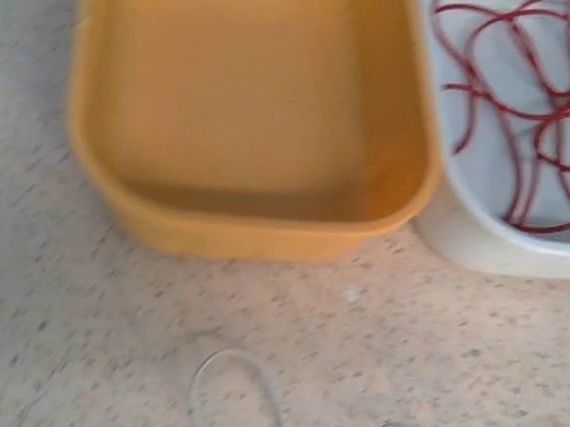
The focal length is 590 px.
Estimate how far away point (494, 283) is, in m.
0.326
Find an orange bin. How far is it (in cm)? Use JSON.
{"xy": [251, 121], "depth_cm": 32.5}
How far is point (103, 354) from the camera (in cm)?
26.5
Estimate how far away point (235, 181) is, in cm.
30.9
